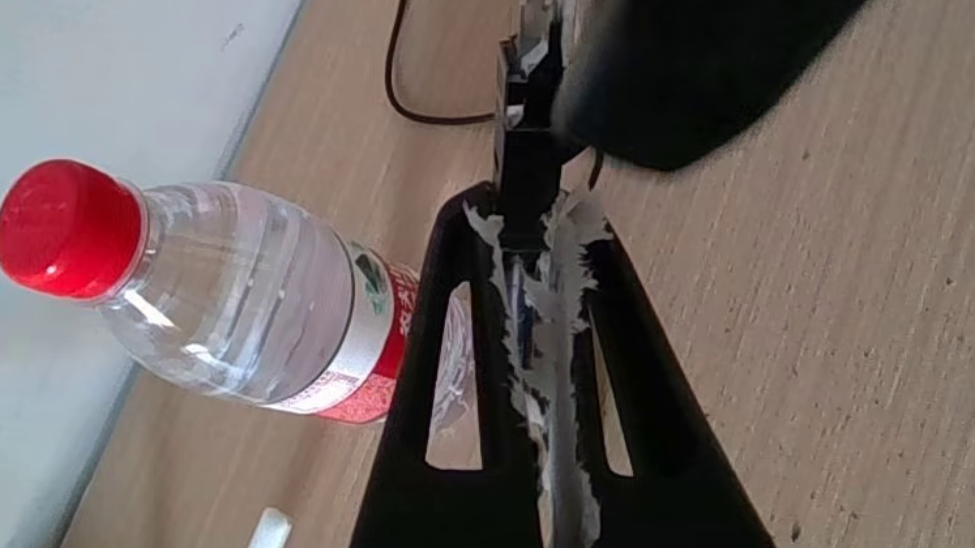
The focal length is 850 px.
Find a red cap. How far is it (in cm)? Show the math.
Location: (71, 213)
Endpoints: (3, 202), (133, 260)
Apparent span = sqrt((133 - 3)^2 + (260 - 202)^2) = 142 px
Real span: about 3.3 cm
Distance from the camera = focal length * real span / apparent span = 850 * 3.3 / 142 = 19.8 cm
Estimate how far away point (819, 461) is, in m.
0.30
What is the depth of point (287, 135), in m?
0.46
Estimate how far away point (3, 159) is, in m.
0.37
